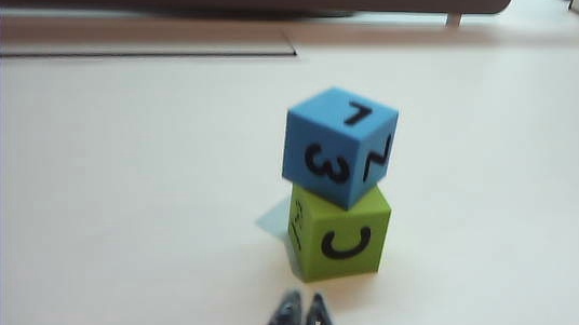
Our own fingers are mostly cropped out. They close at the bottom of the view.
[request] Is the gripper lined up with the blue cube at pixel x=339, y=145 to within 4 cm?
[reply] no
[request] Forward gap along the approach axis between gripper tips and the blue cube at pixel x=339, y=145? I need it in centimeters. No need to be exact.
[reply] 17
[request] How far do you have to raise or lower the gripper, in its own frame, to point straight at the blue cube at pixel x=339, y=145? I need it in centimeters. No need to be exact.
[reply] 7 down
